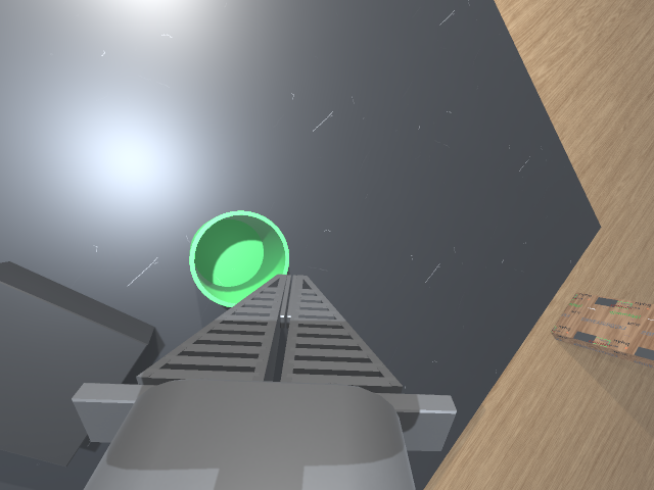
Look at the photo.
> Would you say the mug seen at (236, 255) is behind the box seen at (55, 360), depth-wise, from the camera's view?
Yes
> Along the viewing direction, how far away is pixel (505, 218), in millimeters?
~452 mm
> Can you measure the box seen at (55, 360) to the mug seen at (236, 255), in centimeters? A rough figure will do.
~15 cm
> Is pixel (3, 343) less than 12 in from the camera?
Yes
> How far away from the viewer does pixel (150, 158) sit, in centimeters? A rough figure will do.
~27 cm
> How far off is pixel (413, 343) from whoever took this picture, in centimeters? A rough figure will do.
~39 cm
